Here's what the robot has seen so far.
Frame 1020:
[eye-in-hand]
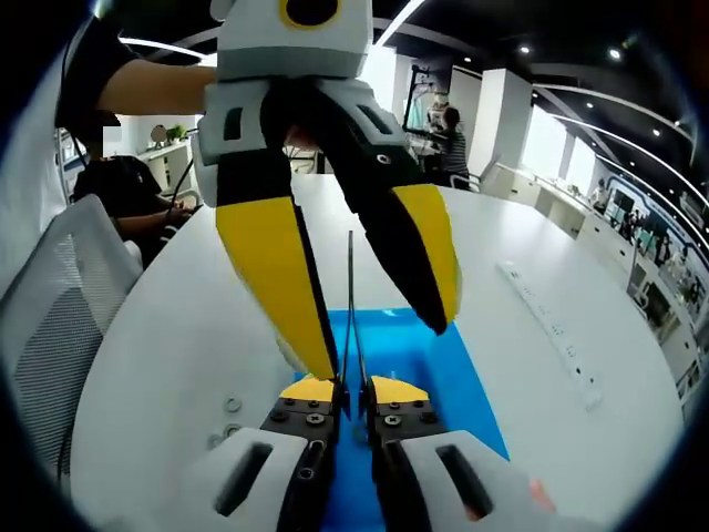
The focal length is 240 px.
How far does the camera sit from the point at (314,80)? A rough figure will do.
82 millimetres.
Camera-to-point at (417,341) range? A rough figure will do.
199 millimetres.
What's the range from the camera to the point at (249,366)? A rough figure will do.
177 millimetres.
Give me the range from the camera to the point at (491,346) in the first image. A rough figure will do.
218 millimetres.
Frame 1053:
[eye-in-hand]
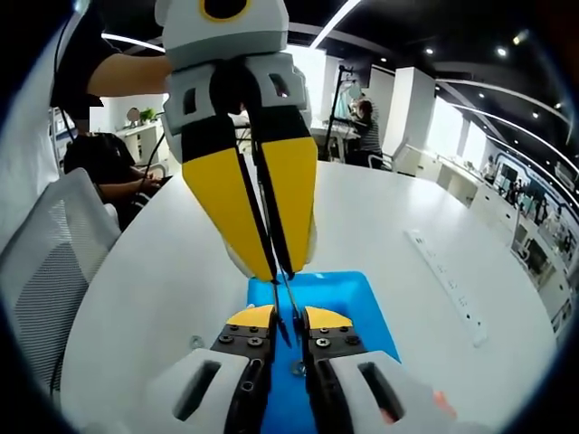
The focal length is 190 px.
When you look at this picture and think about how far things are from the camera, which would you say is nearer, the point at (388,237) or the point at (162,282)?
The point at (162,282).
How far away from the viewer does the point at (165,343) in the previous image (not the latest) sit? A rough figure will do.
171 millimetres.
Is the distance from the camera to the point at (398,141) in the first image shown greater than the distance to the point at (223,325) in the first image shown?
No.
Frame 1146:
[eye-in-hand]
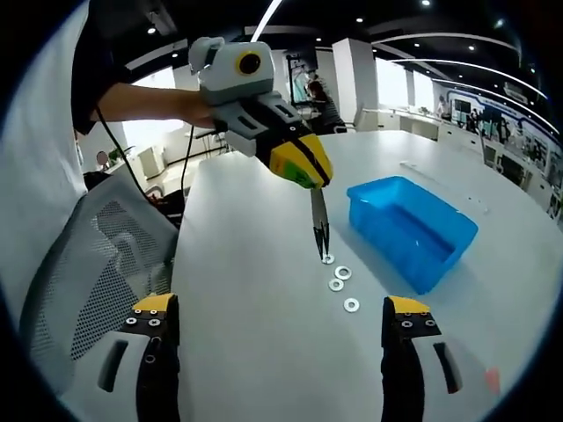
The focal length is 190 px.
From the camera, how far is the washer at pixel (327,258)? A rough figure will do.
212 millimetres.
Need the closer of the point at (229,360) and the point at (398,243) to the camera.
The point at (229,360).
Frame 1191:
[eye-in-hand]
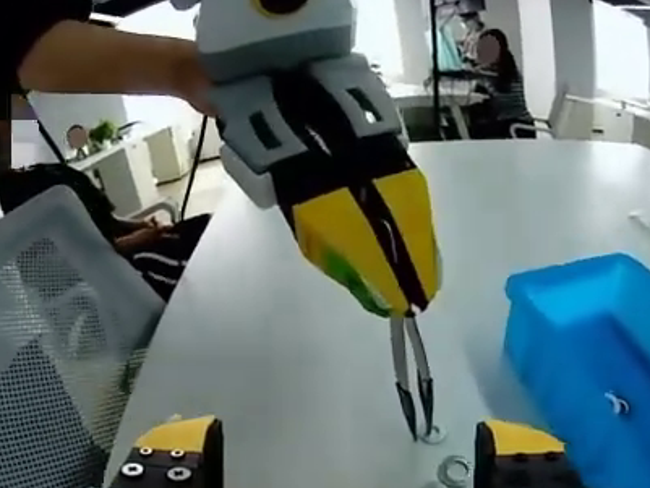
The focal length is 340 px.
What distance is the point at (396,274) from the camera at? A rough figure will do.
110 millimetres.
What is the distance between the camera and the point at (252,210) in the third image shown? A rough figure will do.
323 millimetres.
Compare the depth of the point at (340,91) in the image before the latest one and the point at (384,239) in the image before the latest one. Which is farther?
The point at (340,91) in the image before the latest one.
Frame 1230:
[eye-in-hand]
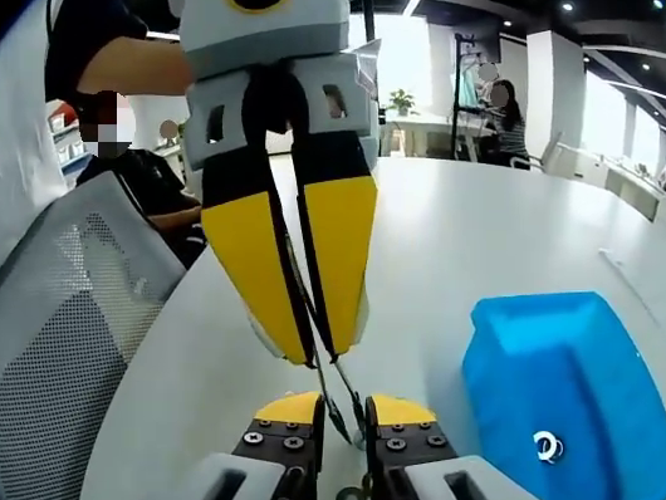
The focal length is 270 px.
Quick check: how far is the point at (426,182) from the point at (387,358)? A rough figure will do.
394 millimetres.
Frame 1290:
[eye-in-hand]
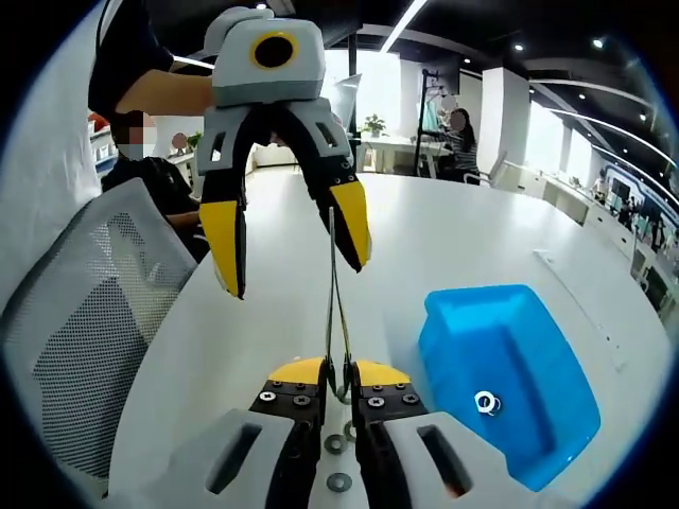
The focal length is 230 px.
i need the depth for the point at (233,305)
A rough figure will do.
213 millimetres.
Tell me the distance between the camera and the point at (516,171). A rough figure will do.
2466 millimetres.
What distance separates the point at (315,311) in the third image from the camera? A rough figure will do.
158 millimetres.
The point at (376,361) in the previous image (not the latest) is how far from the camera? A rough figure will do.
164 millimetres.
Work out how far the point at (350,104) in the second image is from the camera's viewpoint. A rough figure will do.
1584 millimetres.
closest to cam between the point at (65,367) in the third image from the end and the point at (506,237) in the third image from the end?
The point at (65,367) in the third image from the end.
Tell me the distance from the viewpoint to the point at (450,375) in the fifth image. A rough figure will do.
147 millimetres.
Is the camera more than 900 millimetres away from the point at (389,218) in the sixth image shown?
No.
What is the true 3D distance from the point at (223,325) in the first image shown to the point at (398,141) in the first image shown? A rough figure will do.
222 millimetres.
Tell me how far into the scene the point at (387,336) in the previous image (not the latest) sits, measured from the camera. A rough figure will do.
181 millimetres.
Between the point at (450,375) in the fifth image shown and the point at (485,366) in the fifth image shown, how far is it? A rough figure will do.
39 millimetres.
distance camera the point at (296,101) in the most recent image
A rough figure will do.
126 millimetres.
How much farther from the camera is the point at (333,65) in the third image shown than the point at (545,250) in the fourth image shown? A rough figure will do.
2977 millimetres.
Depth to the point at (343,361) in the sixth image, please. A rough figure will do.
168 millimetres.
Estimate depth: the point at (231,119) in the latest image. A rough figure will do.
110 millimetres.
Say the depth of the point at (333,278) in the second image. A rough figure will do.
189 millimetres.
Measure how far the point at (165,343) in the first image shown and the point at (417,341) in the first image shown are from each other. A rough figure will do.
250 millimetres.
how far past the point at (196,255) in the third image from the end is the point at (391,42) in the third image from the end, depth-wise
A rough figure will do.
3194 millimetres.
